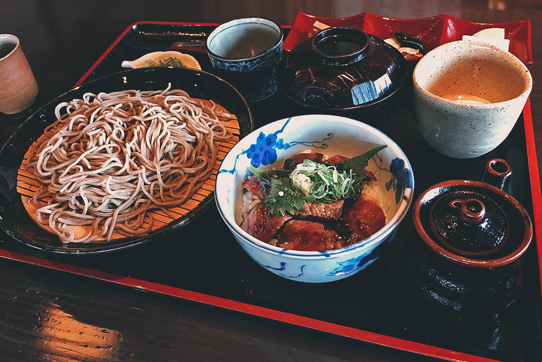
Input: Check which of the brown ceramic pot and the pot lid at pixel [342, 69] is farther from the camera.
Output: The pot lid.
Input: between the spot at pixel [90, 136] and the spot at pixel [341, 192] which is further from camera
Output: The spot at pixel [90, 136].
Input: For this image, determine the depth of the spot at pixel [385, 57]. Report lengths in millimeters. Roughly is fine. Spell it out.
Output: Four hundred sixty millimetres.
Input: Can you tell if the bamboo mat is more than 330 millimetres away from the camera? Answer yes or no.
Output: Yes.
Input: i need the depth for the spot at pixel [535, 131]
Report lengths in millimeters. Roughly is fine. Spell it out.
Output: Four hundred eighty-three millimetres.
Input: Estimate the real-world distance between the brown ceramic pot at pixel [470, 242] and the pot lid at pixel [342, 69]. Report lengths in millimeters. Roughly is fine. Spell it out.
Output: One hundred eighty-four millimetres.
